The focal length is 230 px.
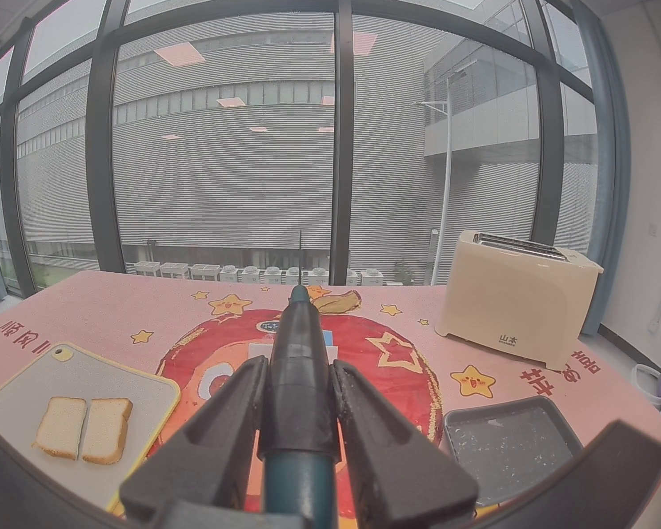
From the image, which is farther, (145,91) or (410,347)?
(145,91)

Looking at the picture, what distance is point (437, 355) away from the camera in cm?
32.4

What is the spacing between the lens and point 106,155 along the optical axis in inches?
36.36

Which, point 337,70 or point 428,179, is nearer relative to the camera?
point 337,70

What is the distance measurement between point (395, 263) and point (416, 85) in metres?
0.96

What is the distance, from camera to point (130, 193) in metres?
1.06

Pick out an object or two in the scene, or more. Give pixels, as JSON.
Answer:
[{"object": "toaster", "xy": [518, 293]}, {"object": "dark tray", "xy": [510, 444]}]

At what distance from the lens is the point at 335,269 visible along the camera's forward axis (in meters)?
1.18

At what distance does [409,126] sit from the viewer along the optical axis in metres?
1.05

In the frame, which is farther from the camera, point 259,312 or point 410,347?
point 259,312

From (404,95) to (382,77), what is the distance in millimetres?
145

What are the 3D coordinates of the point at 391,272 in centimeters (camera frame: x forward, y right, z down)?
(127.9, 33.9, 5.0)

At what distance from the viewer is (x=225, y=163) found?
3.592 feet

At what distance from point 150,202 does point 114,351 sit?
4.149ft

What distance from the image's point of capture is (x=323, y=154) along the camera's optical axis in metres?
1.11

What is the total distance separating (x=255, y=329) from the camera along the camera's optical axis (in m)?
0.36

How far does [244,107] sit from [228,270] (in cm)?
90.5

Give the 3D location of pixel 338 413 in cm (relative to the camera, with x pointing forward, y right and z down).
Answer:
(7.5, 0.4, 5.2)
